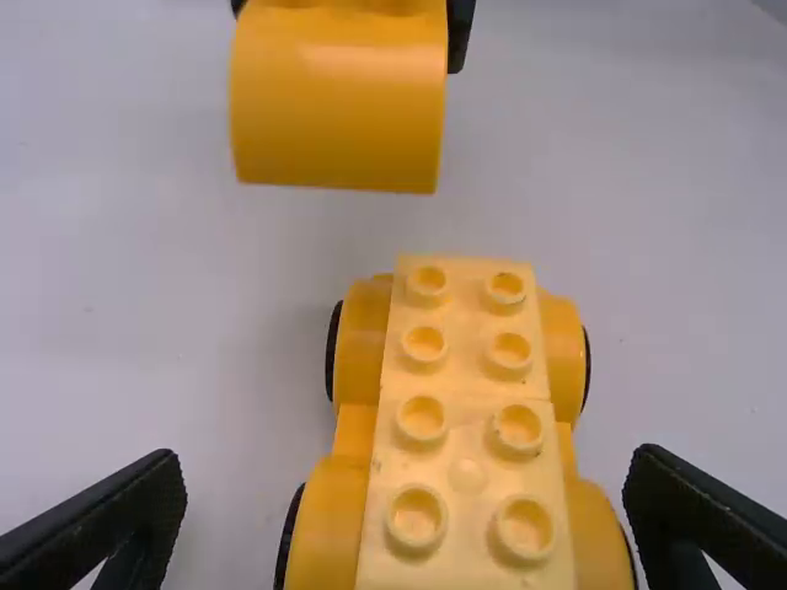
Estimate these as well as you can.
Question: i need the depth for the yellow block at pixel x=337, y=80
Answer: 75 mm

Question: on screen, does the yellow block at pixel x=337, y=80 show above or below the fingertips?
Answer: Above

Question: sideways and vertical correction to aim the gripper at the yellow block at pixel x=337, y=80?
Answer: Left: 11 mm, up: 71 mm

